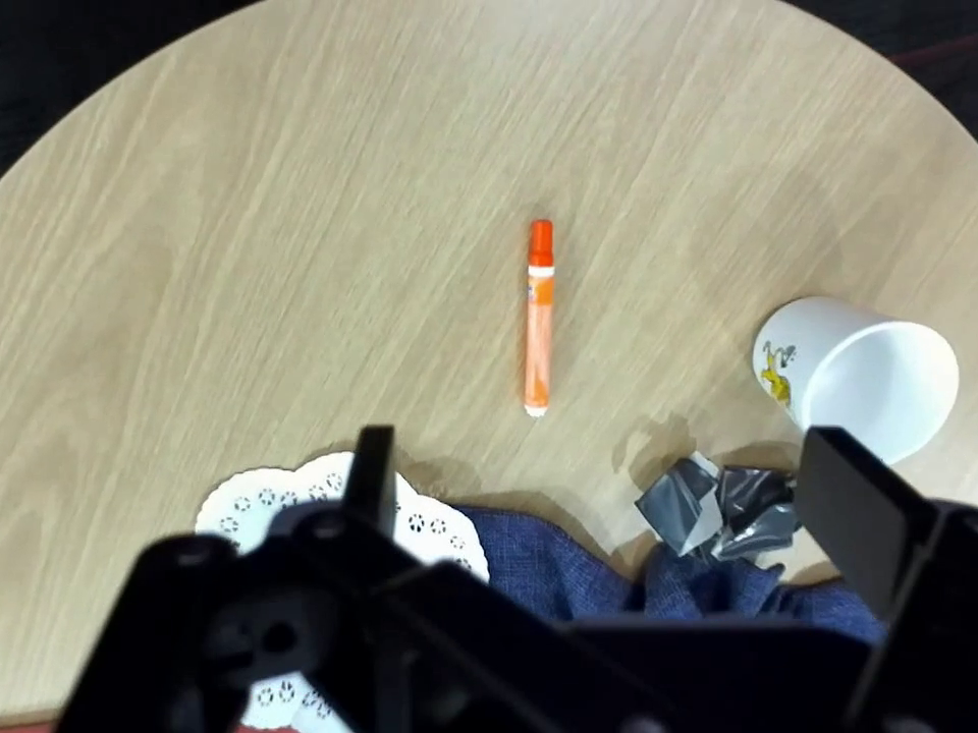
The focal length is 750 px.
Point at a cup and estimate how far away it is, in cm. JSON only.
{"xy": [858, 370], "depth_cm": 50.8}
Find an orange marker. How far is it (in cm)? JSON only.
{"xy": [541, 230], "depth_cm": 46.3}
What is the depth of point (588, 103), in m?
0.450
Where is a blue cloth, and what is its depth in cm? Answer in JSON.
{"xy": [545, 571], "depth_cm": 55.4}
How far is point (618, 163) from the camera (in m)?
0.464
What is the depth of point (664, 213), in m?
0.478
